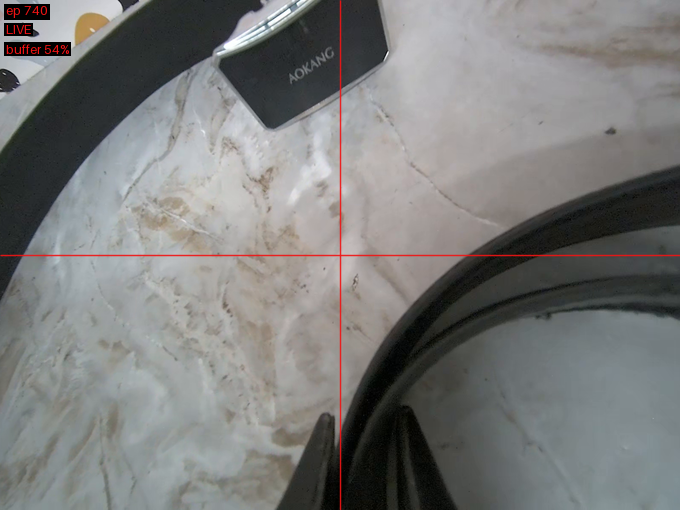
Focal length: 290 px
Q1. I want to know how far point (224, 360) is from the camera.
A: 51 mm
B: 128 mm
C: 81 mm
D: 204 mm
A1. B

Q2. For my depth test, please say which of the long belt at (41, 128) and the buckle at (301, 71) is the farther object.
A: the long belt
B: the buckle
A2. A

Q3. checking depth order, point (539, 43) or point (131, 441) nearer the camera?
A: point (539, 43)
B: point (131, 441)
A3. A

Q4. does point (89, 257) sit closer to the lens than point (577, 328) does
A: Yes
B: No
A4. B

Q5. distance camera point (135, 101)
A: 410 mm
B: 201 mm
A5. B

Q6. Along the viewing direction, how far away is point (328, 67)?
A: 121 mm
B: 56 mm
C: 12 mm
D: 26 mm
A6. A

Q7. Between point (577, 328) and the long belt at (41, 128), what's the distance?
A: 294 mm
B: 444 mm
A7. A

